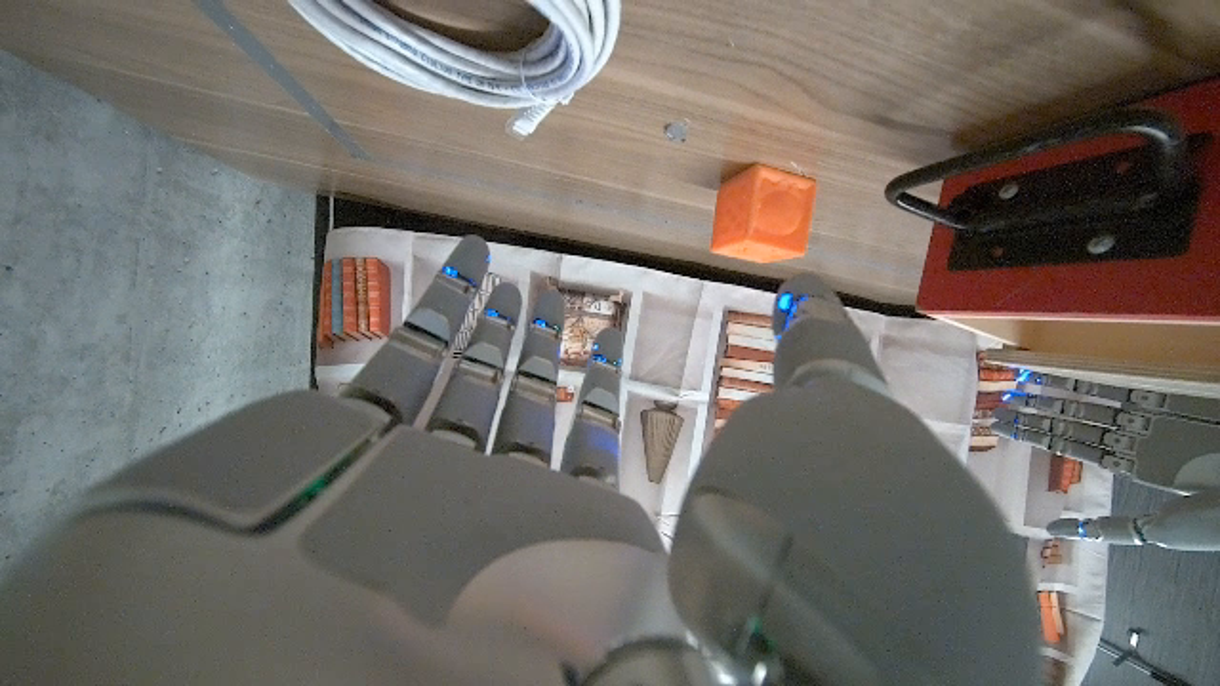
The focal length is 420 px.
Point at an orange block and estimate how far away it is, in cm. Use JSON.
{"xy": [765, 199], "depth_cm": 31.3}
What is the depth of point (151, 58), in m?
0.296
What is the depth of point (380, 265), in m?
0.609
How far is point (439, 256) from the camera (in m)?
0.662
